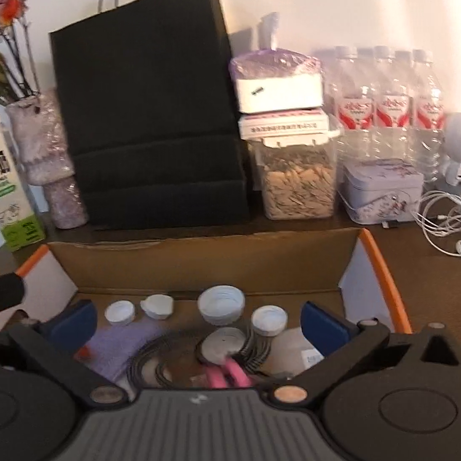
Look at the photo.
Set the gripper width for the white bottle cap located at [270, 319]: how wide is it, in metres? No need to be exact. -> 0.03 metres.
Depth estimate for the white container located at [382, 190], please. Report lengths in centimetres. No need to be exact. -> 35 centimetres.
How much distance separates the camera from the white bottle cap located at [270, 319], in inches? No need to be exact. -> 10 inches.
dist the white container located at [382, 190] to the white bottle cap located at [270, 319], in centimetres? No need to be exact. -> 23 centimetres.
